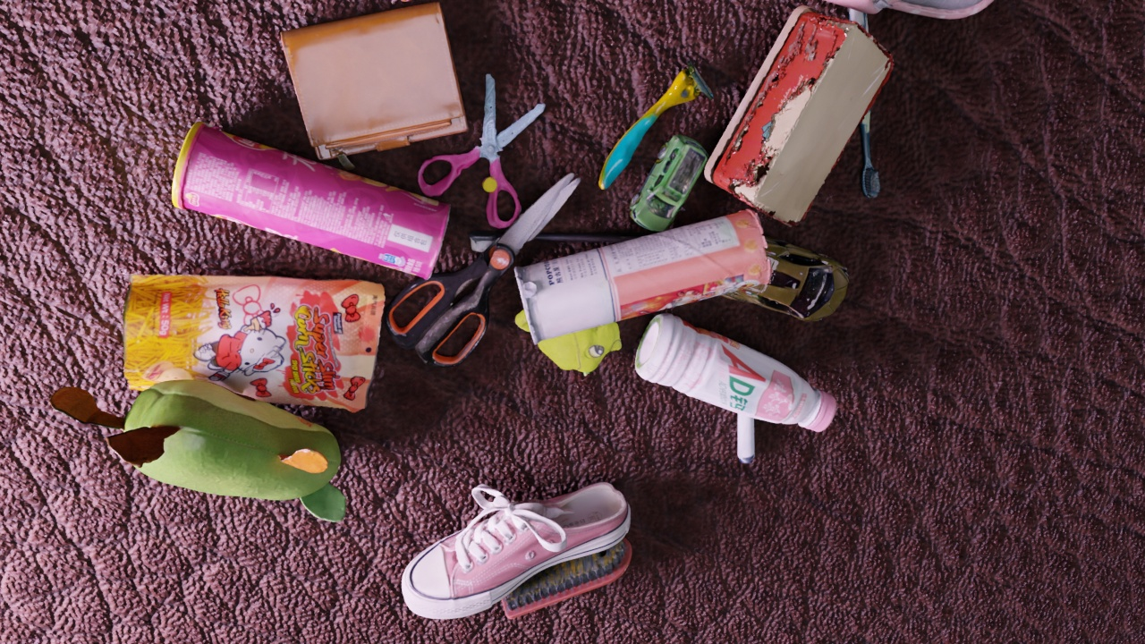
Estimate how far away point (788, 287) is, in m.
0.775
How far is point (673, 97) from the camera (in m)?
0.715
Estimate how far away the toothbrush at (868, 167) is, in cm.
75.8
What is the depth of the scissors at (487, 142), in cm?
71.9
